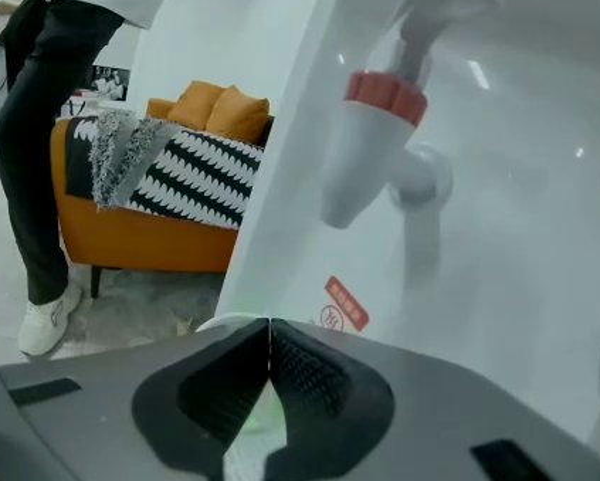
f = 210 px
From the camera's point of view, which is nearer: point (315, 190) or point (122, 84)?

Point (315, 190)

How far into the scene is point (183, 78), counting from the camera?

6ft

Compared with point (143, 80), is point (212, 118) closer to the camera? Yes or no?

Yes

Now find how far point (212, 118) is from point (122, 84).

7ft

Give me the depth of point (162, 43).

5ft

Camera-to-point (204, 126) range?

5ft

